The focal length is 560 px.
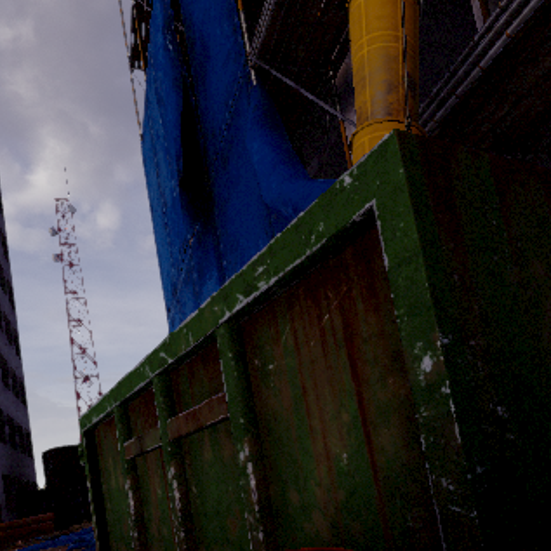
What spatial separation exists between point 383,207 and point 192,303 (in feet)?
57.8

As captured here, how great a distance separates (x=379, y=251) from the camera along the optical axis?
131cm

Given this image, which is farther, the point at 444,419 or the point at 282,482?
the point at 282,482

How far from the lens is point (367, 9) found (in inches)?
153

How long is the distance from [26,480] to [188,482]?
150 ft

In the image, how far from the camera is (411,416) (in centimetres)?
118

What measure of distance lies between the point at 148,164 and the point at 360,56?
22.6 meters

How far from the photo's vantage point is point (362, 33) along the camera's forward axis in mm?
3854

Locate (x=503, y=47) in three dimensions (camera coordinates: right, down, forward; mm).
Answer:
(1860, -1803, 4651)

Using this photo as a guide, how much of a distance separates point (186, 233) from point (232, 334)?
44.3 feet

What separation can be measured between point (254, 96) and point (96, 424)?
24.5ft

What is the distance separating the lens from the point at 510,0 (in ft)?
14.0

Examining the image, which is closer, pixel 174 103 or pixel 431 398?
pixel 431 398

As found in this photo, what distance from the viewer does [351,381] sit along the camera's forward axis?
138cm

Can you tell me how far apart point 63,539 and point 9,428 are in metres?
25.3

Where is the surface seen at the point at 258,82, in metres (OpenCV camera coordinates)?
(-0.17, -3.18, 10.54)

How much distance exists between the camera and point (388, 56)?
3708 millimetres

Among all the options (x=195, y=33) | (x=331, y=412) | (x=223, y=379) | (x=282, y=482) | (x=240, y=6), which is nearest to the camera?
(x=331, y=412)

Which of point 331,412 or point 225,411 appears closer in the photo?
point 331,412

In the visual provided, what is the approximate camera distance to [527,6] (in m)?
4.08

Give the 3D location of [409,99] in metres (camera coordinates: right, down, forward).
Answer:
(0.86, -1.07, 3.64)

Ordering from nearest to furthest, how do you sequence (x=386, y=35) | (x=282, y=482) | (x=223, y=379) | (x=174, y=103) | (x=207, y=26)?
1. (x=282, y=482)
2. (x=223, y=379)
3. (x=386, y=35)
4. (x=207, y=26)
5. (x=174, y=103)

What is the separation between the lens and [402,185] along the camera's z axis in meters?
1.14
